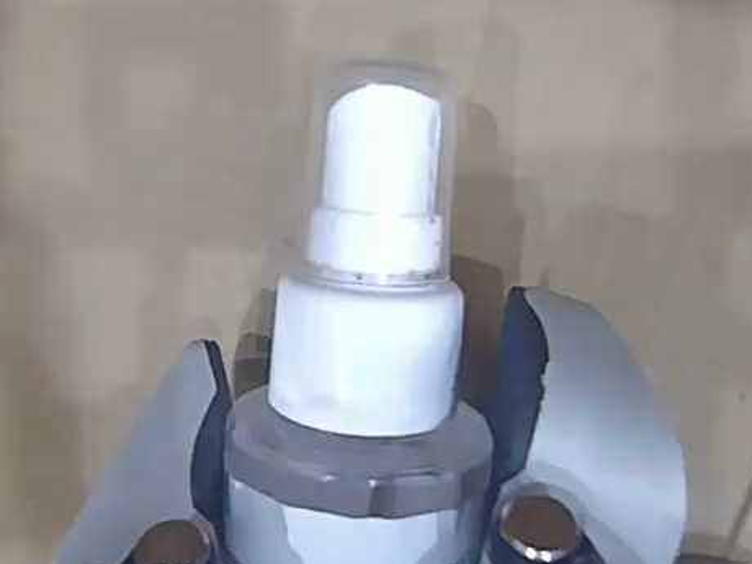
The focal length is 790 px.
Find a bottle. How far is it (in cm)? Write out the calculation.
Location: (360, 465)
Edges: (227, 471), (488, 478)
Apparent size = sqrt((488 - 227)**2 + (478 - 471)**2) = 261 px
Actual size ~ 3.4 cm
Distance from the camera = focal length * actual size / apparent size = 790 * 3.4 / 261 = 10.3 cm
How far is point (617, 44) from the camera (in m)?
0.117
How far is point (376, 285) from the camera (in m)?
0.099
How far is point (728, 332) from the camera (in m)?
0.124
